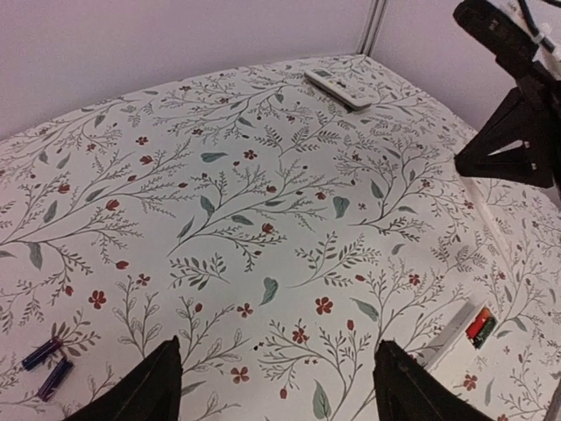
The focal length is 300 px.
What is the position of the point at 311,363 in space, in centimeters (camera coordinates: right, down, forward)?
(2.7, 12.5, 21.5)

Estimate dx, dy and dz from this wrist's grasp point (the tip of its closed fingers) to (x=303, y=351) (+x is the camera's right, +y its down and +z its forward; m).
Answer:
(0.020, 0.065, 0.127)

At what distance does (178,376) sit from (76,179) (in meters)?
0.301

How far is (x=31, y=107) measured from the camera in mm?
331

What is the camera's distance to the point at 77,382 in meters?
0.168

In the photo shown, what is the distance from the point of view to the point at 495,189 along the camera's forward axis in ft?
1.351

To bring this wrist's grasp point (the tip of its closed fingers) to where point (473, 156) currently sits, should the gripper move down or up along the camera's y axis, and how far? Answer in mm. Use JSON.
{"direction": "up", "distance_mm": 89}

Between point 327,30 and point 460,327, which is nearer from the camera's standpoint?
point 460,327

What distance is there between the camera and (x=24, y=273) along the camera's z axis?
212 millimetres

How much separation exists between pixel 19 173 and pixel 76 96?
0.159 meters

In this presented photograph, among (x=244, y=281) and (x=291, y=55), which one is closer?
(x=244, y=281)

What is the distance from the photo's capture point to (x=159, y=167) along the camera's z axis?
326 mm

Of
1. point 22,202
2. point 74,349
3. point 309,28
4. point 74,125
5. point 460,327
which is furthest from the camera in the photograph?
point 309,28

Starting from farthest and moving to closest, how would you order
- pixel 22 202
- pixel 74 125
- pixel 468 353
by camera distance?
pixel 74 125 → pixel 22 202 → pixel 468 353

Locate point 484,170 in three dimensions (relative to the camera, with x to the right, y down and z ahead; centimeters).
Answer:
(15.7, -2.7, 19.0)

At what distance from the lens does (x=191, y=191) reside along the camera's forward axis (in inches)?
12.18

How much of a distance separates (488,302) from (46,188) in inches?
20.84

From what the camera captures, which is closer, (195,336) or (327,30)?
(195,336)

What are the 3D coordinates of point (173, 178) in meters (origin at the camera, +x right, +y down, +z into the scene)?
(-0.116, -0.031, 0.317)

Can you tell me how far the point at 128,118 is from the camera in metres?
0.378

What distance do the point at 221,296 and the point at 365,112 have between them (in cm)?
38.9

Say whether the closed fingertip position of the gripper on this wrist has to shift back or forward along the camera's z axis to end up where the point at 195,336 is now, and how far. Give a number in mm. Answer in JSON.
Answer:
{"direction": "forward", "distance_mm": 122}

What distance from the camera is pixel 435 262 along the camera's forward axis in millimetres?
296

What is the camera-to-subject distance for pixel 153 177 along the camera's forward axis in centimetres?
31.5

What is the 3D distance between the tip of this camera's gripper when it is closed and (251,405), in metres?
0.135

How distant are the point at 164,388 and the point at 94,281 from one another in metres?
0.198

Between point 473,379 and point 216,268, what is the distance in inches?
10.66
